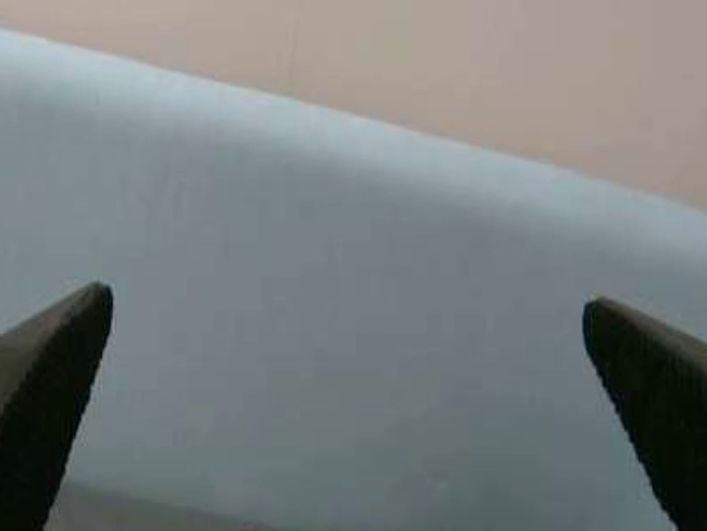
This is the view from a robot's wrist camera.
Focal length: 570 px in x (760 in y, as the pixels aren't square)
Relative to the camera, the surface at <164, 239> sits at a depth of 46.3 cm.
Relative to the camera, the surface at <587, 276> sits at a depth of 52.2 cm.
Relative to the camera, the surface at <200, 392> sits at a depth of 49.7 cm.
